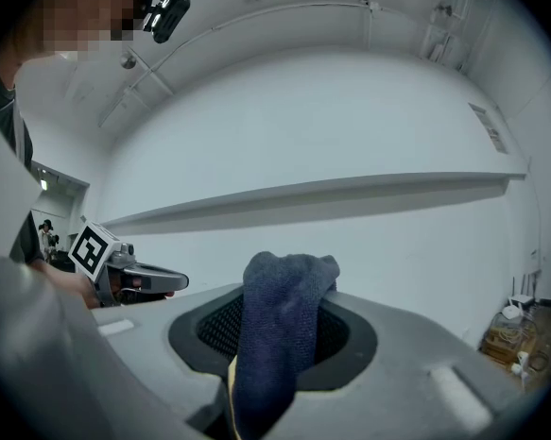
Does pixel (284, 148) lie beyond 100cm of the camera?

No

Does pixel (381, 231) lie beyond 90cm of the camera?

No

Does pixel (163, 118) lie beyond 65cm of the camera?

Yes

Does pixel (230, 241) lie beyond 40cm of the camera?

Yes

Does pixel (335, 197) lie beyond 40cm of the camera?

Yes

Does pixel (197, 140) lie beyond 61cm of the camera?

Yes

